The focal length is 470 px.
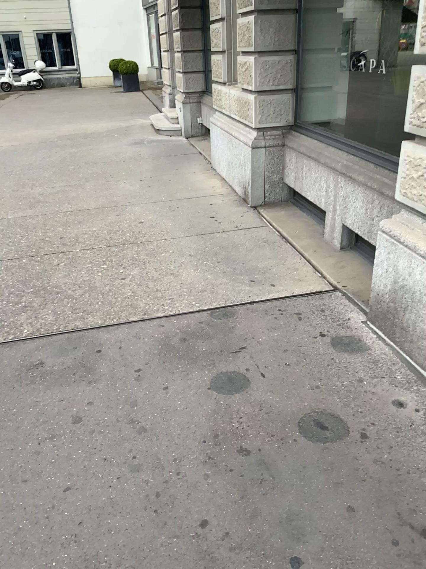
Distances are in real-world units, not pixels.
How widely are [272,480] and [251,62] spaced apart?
3702 mm

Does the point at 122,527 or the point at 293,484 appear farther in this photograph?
the point at 293,484

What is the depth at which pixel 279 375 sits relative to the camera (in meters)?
2.21

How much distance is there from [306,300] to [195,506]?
158cm

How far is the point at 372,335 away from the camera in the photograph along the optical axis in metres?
2.45

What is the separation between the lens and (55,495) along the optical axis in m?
1.66

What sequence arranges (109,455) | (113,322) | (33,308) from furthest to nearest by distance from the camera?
(33,308)
(113,322)
(109,455)

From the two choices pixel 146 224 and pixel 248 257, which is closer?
pixel 248 257

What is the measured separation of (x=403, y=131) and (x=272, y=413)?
146 cm

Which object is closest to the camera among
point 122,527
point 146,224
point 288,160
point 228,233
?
point 122,527

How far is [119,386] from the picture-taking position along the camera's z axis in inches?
87.4

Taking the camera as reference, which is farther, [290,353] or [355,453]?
[290,353]

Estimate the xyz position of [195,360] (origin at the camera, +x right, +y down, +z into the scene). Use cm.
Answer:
(-8, 41, 238)

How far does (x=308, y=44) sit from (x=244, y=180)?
4.33 ft

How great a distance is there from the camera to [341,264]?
331cm

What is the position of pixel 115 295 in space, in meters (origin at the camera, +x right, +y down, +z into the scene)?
(-0.64, 0.11, 3.13)

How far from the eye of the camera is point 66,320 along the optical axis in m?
2.89

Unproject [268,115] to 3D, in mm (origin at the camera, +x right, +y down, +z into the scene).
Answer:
(522, -1504, 4395)

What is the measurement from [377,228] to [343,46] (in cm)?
233

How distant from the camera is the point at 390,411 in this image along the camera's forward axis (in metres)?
1.94

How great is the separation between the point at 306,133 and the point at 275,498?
133 inches

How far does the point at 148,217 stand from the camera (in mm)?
4453

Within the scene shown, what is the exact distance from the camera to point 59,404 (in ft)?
7.01
